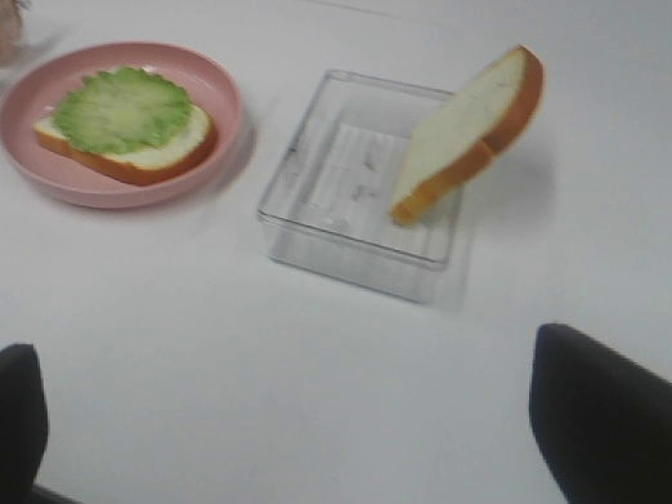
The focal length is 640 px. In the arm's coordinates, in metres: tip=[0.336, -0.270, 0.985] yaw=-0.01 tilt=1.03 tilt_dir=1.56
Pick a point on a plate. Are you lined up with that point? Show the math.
Plate: at (56, 175)
Where the gripper would land if lowered vertically: below the image
Offset right in the image ≈ -0.168 m
Offset up in the image ≈ 0.296 m
Image right, in the arm's axes = (cos(yaw), sin(yaw)) = (cos(-0.01), sin(-0.01)) = (1.000, -0.010)
Image up, in the arm's axes = (-sin(yaw), cos(yaw)) = (0.010, 1.000)
Move = offset right · image right + offset up · image up = -0.168 · (1.000, -0.010) + 0.296 · (0.010, 1.000) = (-0.165, 0.298) m
Goal = tip + move = (0.336, -0.270) + (-0.165, 0.298) = (0.171, 0.028) m
Distance to move = √((-0.165)² + 0.298²) = 0.341 m
Lined up (within 0.02 m)? 0.341 ≥ 0.02, so no
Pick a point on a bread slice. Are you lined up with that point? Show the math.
Bread slice: at (476, 124)
Where the gripper would land if lowered vertically: below the image
Offset right in the image ≈ 0.146 m
Offset up in the image ≈ 0.270 m
Image right, in the arm's axes = (cos(yaw), sin(yaw)) = (cos(-0.01), sin(-0.01)) = (1.000, -0.010)
Image up, in the arm's axes = (-sin(yaw), cos(yaw)) = (0.010, 1.000)
Move = offset right · image right + offset up · image up = 0.146 · (1.000, -0.010) + 0.270 · (0.010, 1.000) = (0.149, 0.269) m
Goal = tip + move = (0.336, -0.270) + (0.149, 0.269) = (0.485, -0.001) m
Distance to move = √(0.149² + 0.269²) = 0.308 m
Lined up (within 0.02 m)? 0.308 ≥ 0.02, so no
